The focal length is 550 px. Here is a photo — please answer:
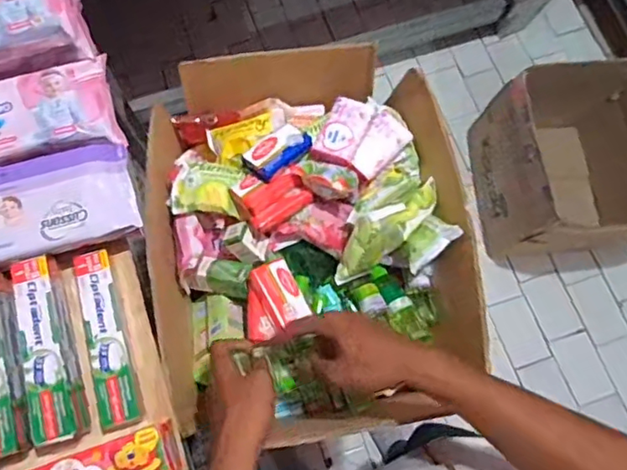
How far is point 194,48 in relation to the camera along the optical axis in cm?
152.9

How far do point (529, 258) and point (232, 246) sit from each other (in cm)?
97.0

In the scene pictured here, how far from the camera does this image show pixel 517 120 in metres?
1.197

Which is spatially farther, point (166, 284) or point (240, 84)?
point (240, 84)

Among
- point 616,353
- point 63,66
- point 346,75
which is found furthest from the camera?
point 616,353

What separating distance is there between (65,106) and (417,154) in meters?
0.415

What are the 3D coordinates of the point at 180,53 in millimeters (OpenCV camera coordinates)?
(-386, -528, 1526)

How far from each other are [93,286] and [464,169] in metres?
1.206

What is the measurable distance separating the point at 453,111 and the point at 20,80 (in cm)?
126.9

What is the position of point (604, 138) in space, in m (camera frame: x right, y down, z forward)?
(0.676, -0.234, 1.389)

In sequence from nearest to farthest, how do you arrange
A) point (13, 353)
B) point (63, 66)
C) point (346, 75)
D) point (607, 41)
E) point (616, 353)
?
point (13, 353) < point (63, 66) < point (346, 75) < point (616, 353) < point (607, 41)

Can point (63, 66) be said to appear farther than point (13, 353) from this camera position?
Yes

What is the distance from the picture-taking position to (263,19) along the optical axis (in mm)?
1549

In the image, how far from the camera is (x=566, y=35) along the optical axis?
1528mm

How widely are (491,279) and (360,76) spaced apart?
84.9 centimetres

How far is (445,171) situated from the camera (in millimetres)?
660

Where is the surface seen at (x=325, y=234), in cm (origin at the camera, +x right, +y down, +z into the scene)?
(1.1, -0.3, 66.5)

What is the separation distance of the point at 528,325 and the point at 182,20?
119.8 cm

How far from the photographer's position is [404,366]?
1.600 feet

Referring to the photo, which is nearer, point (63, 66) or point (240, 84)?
point (63, 66)

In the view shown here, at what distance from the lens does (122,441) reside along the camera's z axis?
472mm

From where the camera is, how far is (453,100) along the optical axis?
157.4 cm

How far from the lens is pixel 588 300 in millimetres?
1413
